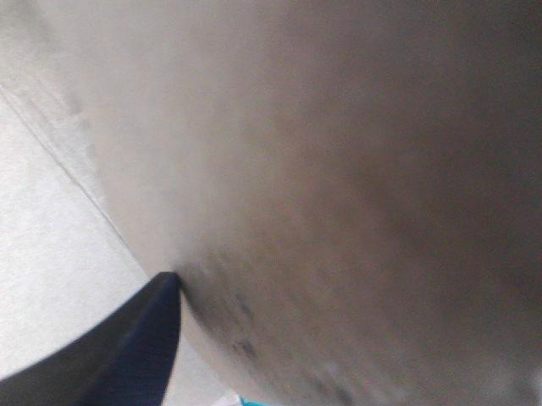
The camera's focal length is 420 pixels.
1. distance from camera to the spot at (85,356)?
7.3cm
2. Tell me how far into the scene the spot at (91,254) sits, measured from the camera.
18.9cm
3. The spot at (60,343): more than 9cm from the lens or not?
yep
4. Check: the spot at (30,284) nearer than 10cm to camera?
nope
5. Please report the distance between the lens and the spot at (118,279).
18.5cm
